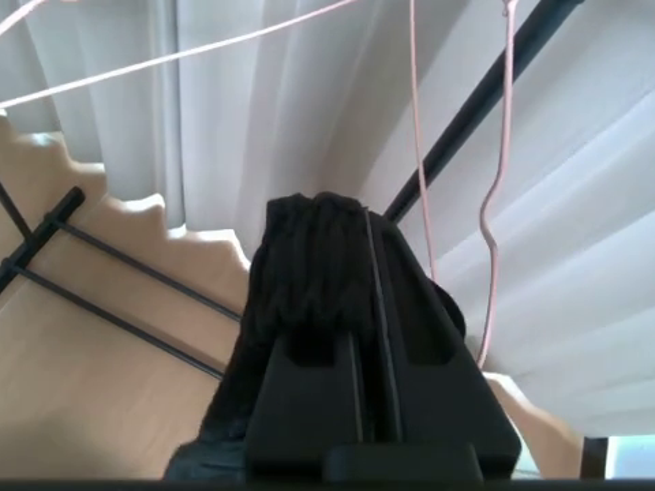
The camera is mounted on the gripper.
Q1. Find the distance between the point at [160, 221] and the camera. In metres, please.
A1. 1.354 metres.

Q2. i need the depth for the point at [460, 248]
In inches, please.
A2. 36.1 inches.

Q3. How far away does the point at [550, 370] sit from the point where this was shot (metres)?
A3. 1.191 metres.

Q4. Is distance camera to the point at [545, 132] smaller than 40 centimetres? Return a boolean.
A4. False

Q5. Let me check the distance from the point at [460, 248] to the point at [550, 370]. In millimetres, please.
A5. 533 millimetres.

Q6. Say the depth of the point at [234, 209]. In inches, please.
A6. 48.2 inches.

